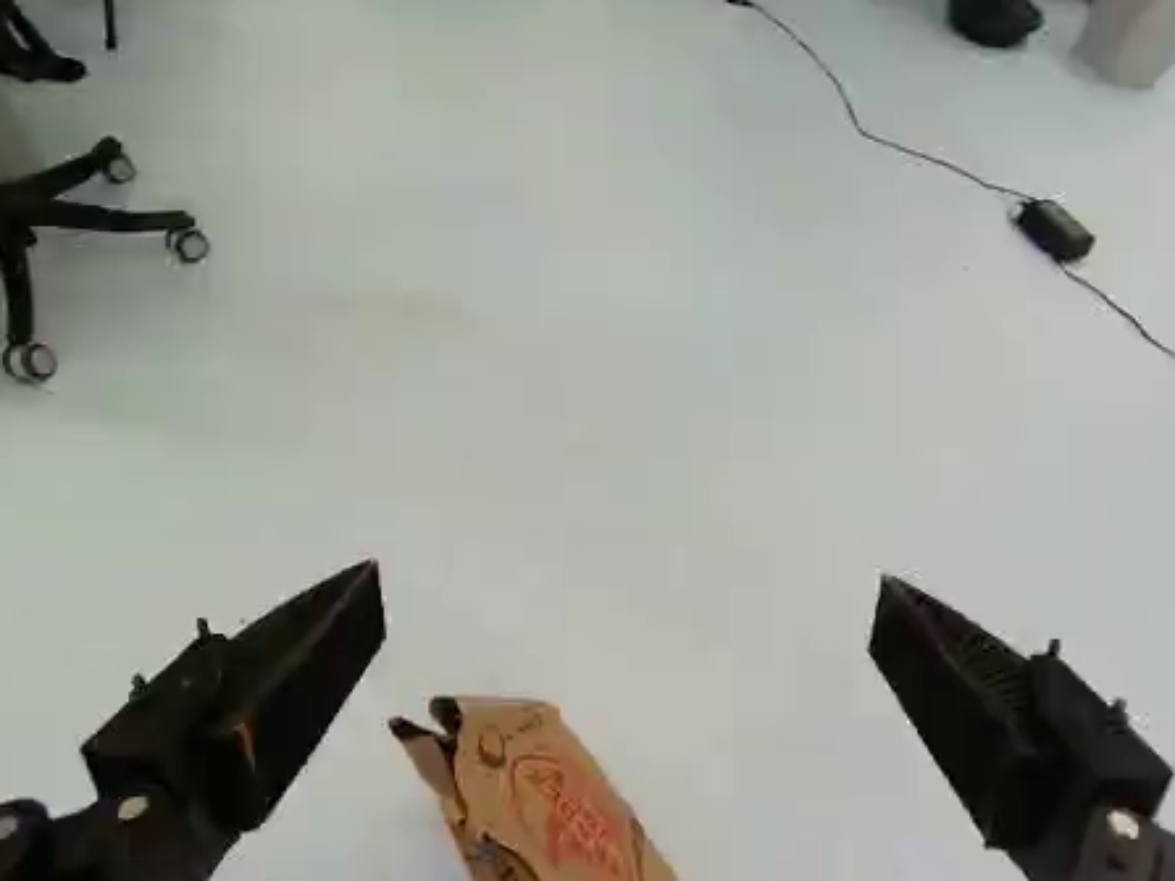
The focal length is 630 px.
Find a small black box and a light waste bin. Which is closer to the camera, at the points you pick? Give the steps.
Small black box: at (1055, 230), depth ≈ 150.5 cm
Light waste bin: at (1155, 3), depth ≈ 187.6 cm
Comparison: 150.5 < 187.6
Closer to the camera: small black box
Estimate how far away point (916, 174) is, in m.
1.692
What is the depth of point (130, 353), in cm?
120.5
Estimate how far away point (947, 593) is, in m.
1.021
